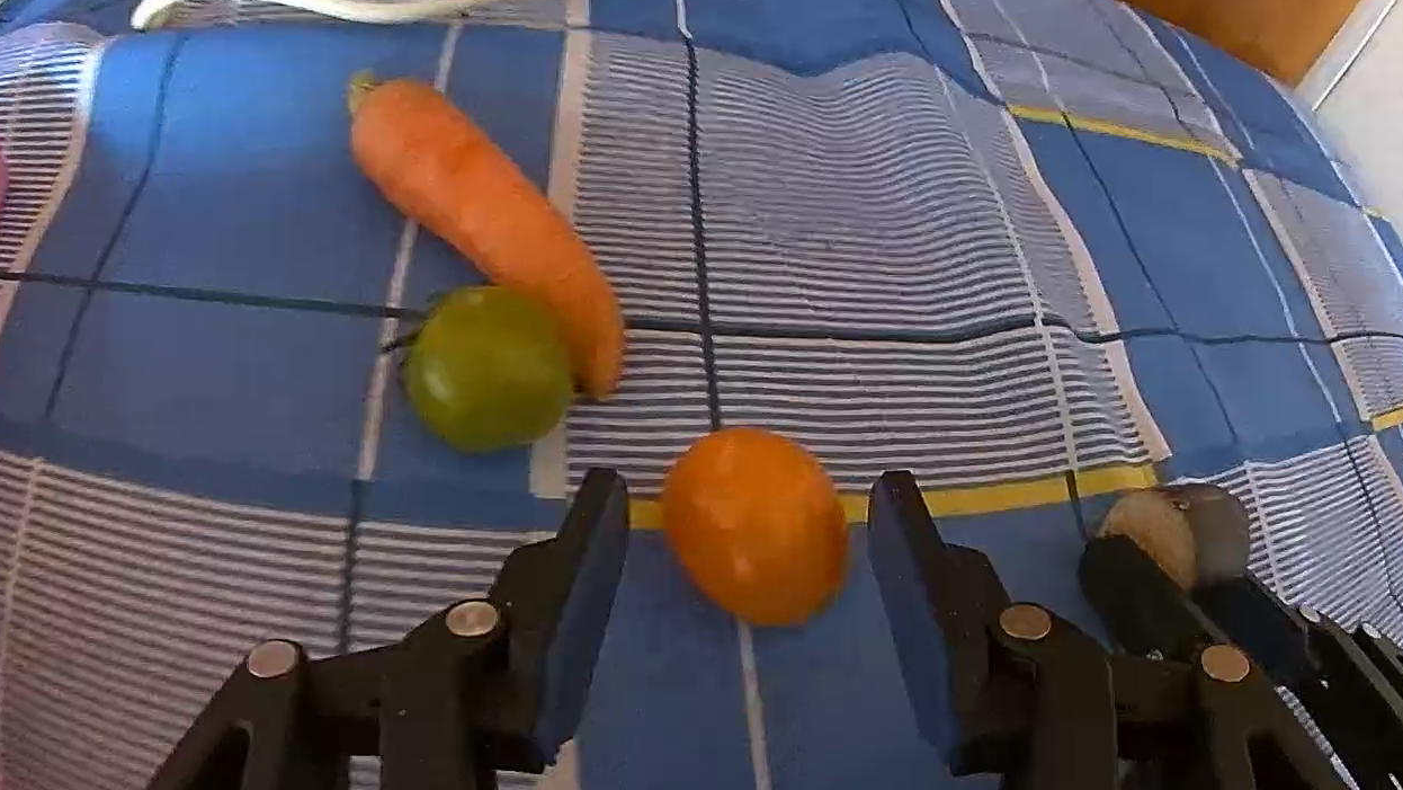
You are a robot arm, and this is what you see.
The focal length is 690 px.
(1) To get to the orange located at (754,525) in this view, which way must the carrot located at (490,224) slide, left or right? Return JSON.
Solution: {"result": "right"}
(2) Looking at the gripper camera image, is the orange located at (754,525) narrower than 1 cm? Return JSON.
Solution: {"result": false}
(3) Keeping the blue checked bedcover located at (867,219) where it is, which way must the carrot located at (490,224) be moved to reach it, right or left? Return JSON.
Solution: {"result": "right"}
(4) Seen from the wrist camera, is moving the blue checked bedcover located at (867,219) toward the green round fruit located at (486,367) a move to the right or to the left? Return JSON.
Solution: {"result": "left"}
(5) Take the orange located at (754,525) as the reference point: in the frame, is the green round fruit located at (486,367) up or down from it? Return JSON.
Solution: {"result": "up"}
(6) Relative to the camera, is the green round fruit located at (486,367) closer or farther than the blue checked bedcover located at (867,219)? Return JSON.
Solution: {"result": "closer"}
